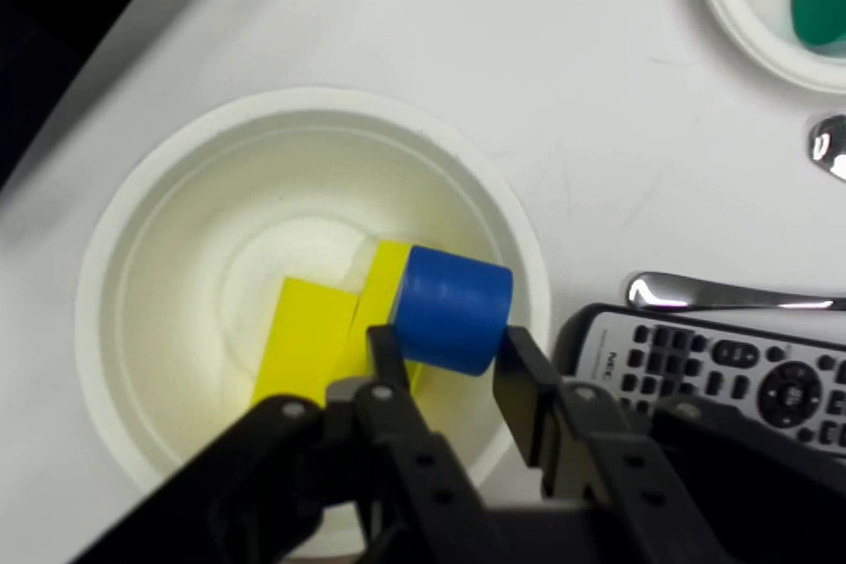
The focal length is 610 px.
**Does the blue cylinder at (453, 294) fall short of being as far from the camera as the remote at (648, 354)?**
yes

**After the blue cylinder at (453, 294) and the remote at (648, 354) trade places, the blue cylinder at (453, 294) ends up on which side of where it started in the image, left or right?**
right

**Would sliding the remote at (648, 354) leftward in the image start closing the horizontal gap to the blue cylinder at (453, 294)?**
yes

